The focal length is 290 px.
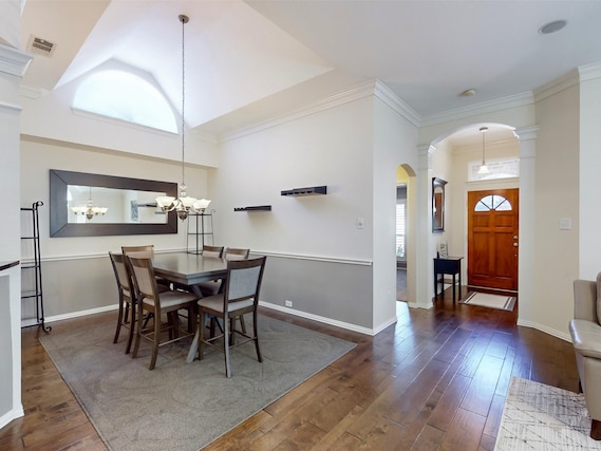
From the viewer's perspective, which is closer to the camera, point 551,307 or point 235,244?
point 551,307

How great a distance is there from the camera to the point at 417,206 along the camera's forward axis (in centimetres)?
494

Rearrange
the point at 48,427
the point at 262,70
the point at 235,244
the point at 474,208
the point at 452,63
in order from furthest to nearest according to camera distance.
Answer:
the point at 474,208 > the point at 235,244 > the point at 262,70 > the point at 452,63 > the point at 48,427

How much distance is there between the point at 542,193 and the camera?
12.7ft

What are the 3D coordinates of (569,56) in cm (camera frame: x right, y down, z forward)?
(274, -173, 314)

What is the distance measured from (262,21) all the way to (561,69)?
3.34 meters

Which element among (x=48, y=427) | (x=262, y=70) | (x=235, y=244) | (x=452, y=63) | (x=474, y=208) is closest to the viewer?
(x=48, y=427)

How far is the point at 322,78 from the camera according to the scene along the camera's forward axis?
3531 millimetres

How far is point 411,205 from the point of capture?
5.01 m

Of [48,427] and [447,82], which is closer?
[48,427]

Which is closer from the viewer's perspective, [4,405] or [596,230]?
[4,405]

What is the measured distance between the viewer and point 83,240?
4.26m

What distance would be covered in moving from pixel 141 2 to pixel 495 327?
5721mm

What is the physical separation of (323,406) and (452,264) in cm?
392

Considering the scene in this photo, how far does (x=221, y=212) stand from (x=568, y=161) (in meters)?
5.11

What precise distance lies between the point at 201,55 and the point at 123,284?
326 cm

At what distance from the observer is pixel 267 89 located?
12.9 feet

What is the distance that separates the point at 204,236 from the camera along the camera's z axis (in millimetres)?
5775

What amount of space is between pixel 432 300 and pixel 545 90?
10.8 feet

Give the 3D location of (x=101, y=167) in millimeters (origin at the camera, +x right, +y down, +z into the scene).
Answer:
(-3111, -910, 4452)

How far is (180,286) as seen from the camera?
12.1ft

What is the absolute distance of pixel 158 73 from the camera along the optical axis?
15.6ft

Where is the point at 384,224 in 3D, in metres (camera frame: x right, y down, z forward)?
(1.11, -0.02, 3.95)
